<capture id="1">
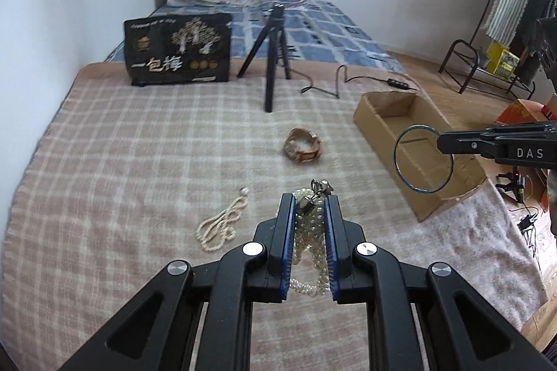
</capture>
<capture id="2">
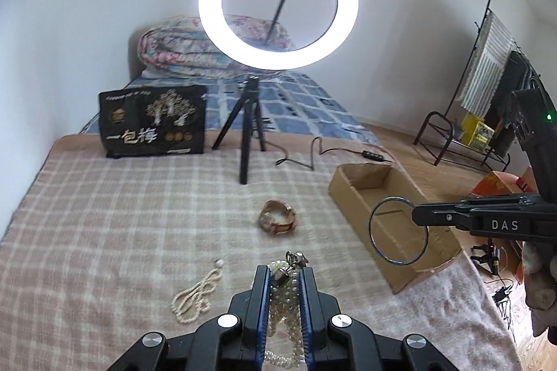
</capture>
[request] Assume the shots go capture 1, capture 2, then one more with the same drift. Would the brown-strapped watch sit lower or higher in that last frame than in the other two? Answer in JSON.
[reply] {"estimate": "lower"}
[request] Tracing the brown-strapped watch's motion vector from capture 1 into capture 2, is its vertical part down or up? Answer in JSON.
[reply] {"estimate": "down"}
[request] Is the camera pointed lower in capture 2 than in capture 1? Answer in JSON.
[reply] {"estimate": "no"}
